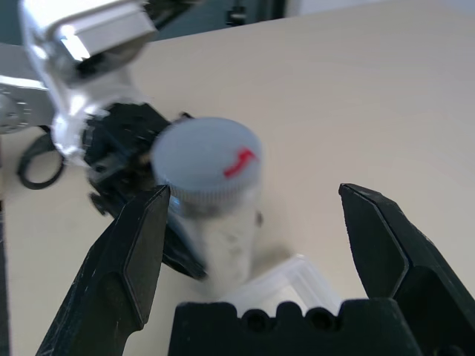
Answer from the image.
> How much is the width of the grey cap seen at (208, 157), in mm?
49 millimetres
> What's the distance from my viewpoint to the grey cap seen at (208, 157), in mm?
132 millimetres
